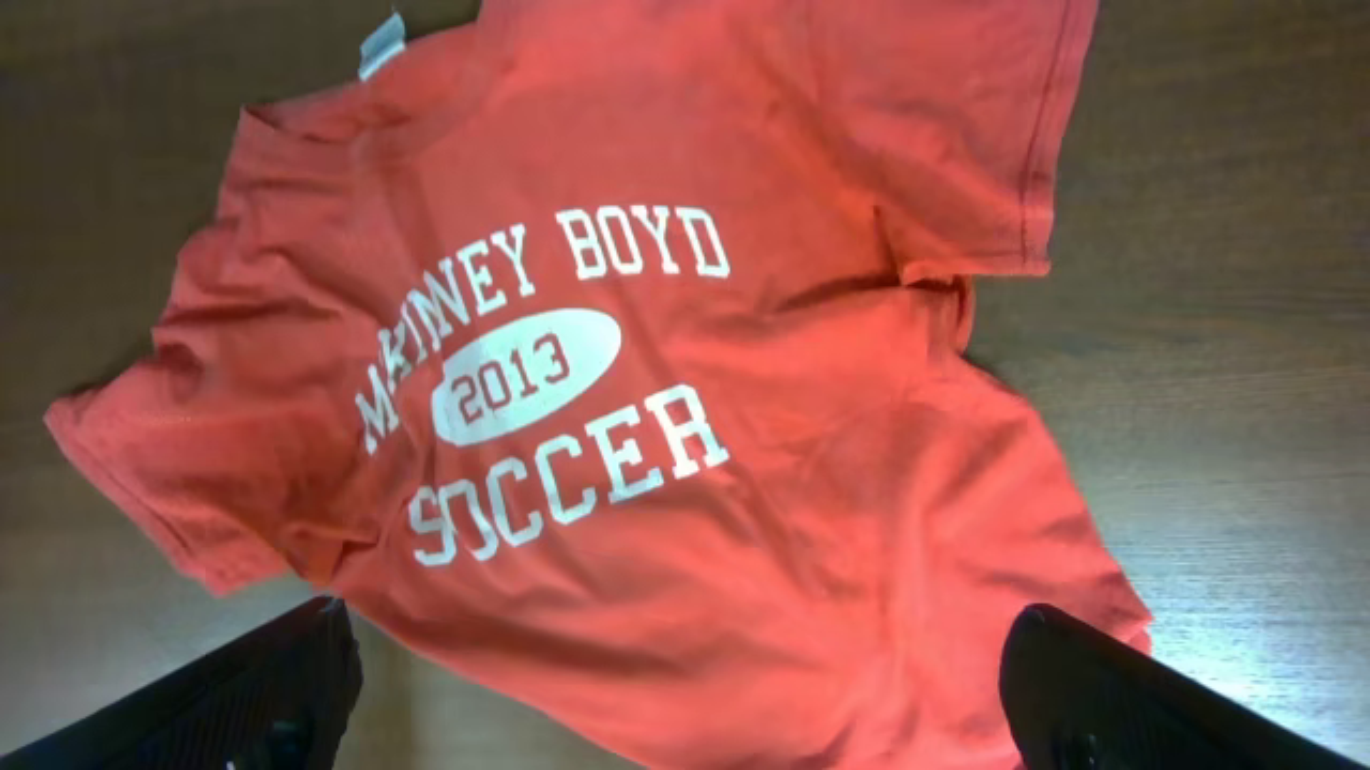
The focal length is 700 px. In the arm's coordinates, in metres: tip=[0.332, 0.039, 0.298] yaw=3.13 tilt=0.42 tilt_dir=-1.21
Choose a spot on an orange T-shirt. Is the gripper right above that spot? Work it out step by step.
Orange T-shirt: at (553, 392)
Going straight down, the gripper lands at: (768, 423)
Error right in the picture: about -0.129 m
Error up in the picture: about 0.017 m
Picture right, in the arm's axes = (cos(yaw), sin(yaw)) = (cos(3.13), sin(3.13)) = (-1.000, 0.012)
Picture up, in the arm's axes = (-sin(yaw), cos(yaw)) = (-0.012, -1.000)
Move = error right * picture right + error up * picture up = -0.129 * (-1.000, 0.012) + 0.017 * (-0.012, -1.000) = (0.129, -0.019) m
Goal = tip + move = (0.332, 0.039) + (0.129, -0.019) = (0.461, 0.020) m
Length of the move = sqrt(0.129^2 + (-0.019)^2) = 0.130 m
Lined up (within 0.02 m)? 0.130 >= 0.02, so no
